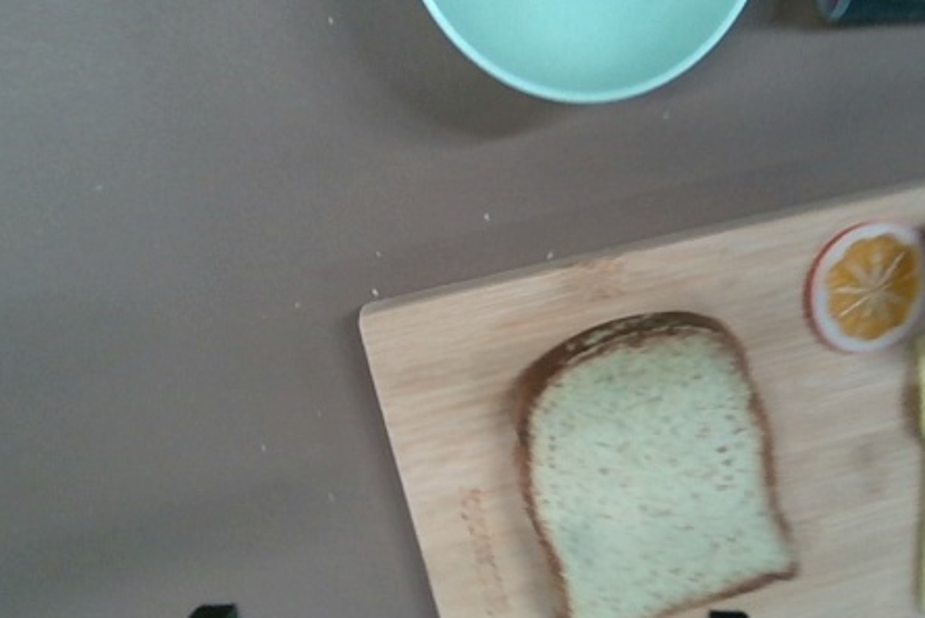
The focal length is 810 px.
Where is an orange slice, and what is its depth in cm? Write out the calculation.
Position in the image: (871, 277)
Endpoints: (869, 223), (869, 350)
Span in the image = 350 - 223 = 127 px
Actual span ≈ 5.7 cm
Depth = focal length * actual span / span in the image = 810 * 5.7 / 127 = 36.4 cm
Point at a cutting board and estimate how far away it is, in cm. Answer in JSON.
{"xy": [447, 350], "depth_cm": 32.7}
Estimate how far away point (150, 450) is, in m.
0.33
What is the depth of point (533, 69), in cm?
27.4
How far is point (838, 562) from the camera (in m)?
0.40
